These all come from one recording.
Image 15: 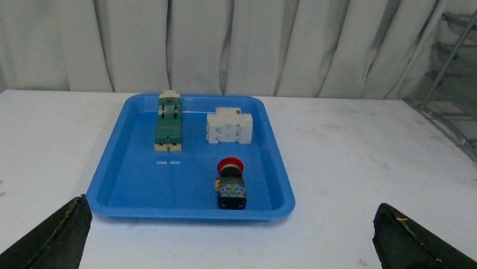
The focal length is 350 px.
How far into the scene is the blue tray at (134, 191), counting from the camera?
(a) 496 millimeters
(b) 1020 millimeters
a
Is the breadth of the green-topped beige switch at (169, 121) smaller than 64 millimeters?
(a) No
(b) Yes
b
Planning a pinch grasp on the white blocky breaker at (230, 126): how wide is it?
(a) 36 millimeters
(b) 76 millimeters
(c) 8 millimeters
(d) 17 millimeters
b
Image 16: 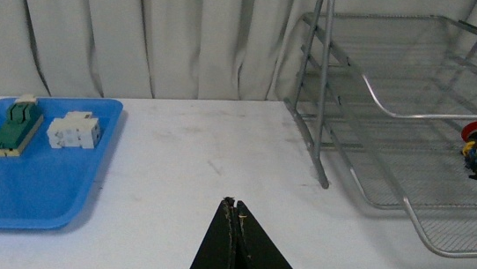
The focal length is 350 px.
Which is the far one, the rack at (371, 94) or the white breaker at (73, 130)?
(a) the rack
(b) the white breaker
b
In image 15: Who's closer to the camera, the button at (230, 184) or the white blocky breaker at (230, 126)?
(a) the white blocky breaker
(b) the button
b
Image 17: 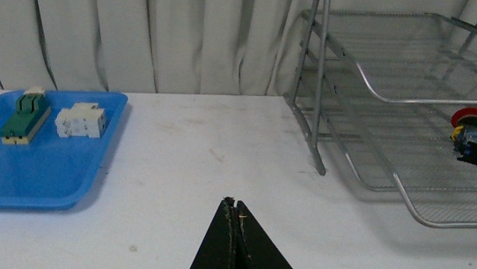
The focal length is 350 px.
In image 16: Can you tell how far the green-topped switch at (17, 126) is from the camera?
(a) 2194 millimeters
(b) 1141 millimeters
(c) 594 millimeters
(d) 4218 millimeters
c
